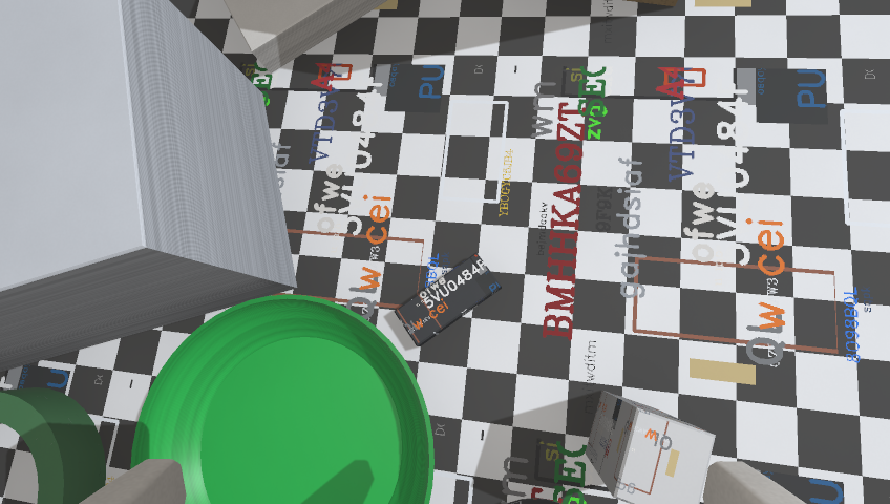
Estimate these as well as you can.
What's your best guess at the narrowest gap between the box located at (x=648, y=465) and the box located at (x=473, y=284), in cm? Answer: 6.7 cm
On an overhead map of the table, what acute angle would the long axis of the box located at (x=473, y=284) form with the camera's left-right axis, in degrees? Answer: 35°
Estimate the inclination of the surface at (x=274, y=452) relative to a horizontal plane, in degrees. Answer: 0°
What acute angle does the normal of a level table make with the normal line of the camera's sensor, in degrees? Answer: 14°
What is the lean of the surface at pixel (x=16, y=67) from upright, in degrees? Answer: 90°
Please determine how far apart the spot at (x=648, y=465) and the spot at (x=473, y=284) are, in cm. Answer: 10.8 cm
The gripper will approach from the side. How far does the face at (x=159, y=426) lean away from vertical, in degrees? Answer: 34°
